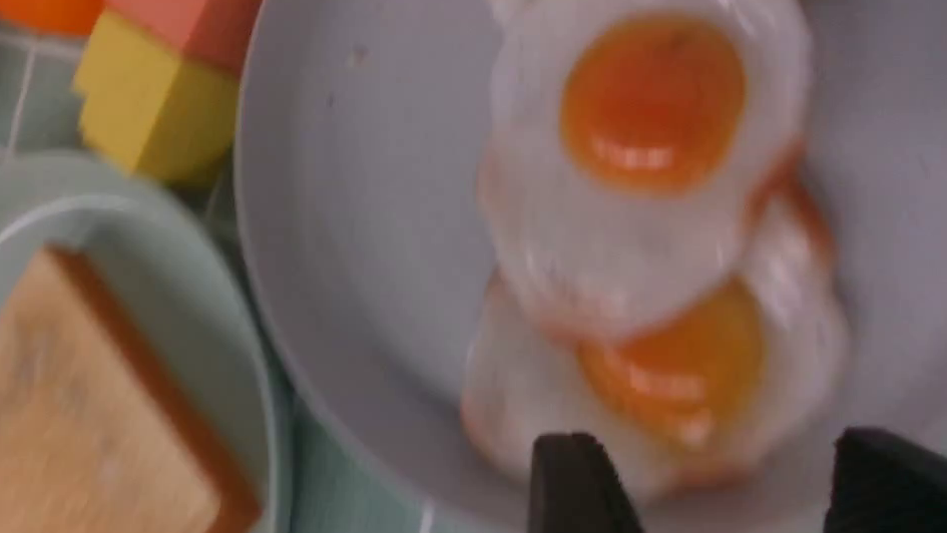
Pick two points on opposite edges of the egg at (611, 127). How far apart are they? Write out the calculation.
Physical size ≈ 6.7 cm
Opposite edges: (491, 109), (797, 155)
Size in pixels = √((797 - 491)² + (155 - 109)²) = 309 px
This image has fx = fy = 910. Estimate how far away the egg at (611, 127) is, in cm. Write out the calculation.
Depth = focal length · physical size / size in pixels = 910 · 6.7 / 309 = 19.7 cm
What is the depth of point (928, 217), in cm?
18.2
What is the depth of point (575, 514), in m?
0.093
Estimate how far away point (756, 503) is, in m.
0.187
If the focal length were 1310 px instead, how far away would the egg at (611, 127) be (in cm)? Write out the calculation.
Depth = focal length · physical size / size in pixels = 1310 · 6.7 / 309 = 28.4 cm
